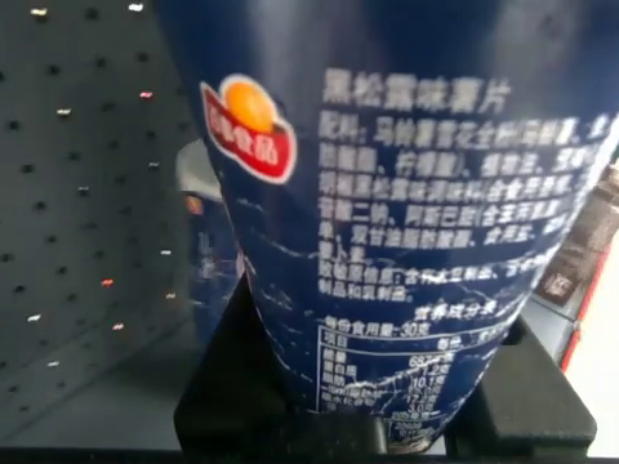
Query: I'm trying to figure out how much farther back the spot at (19, 237) is than the spot at (556, 410). Any idea (meters)? Digits only.
Result: 0.176
Query: I'm trying to figure out how much farther back the spot at (110, 164) is than the held can near (428, 193). Any idea (meters)? Digits only.
Result: 0.226
Query: I'm trying to figure out how much farther back the spot at (182, 377) is than the spot at (59, 137). Any idea (meters)? Digits only.
Result: 0.116
